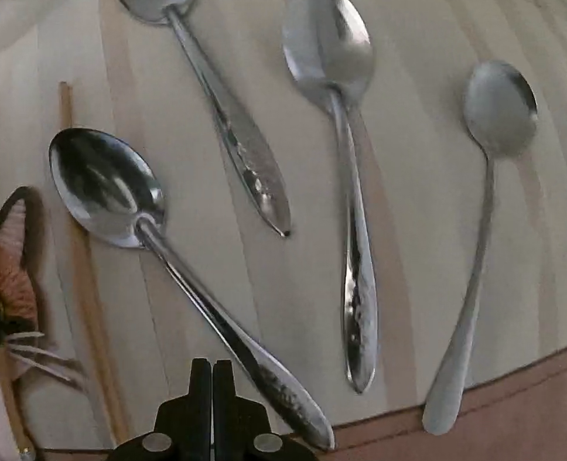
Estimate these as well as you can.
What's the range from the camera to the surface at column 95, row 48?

13.9 cm

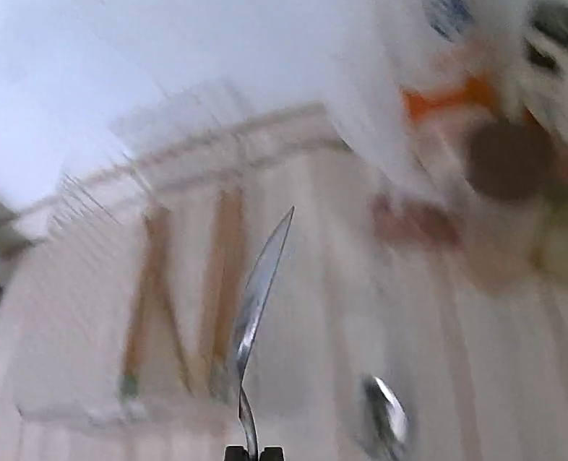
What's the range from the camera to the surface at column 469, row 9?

26.7 cm

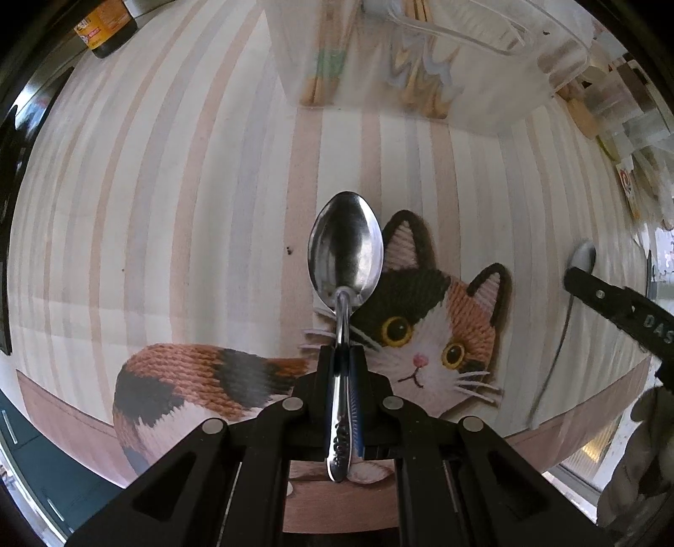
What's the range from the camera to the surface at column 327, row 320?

12.9 cm

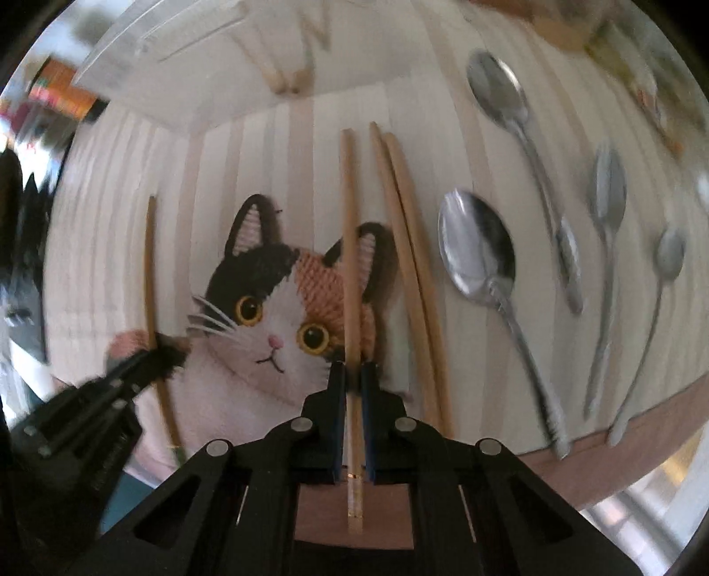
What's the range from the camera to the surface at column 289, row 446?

6.4 cm

